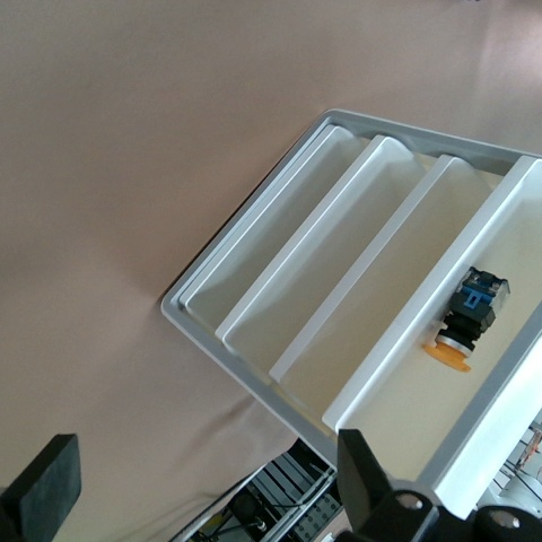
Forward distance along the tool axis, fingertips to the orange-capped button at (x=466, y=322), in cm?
Around 15.5 centimeters forward.
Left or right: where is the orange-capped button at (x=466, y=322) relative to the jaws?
Going by the photo, right.
